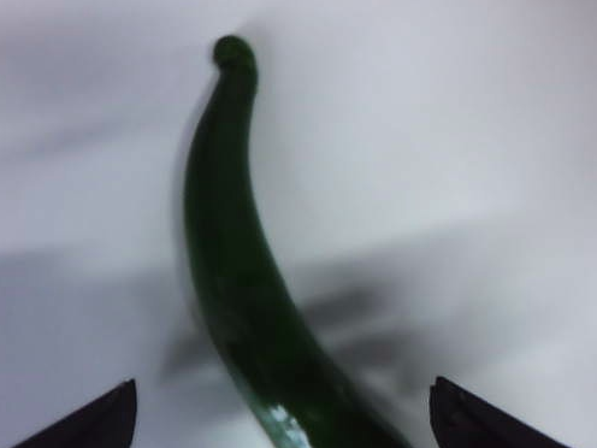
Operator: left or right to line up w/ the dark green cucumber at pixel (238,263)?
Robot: Left.
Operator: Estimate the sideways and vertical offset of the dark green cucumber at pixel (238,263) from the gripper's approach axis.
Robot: 1.1 centimetres left and 3.1 centimetres up.
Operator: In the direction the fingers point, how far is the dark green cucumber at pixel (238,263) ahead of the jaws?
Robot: 1.1 centimetres.
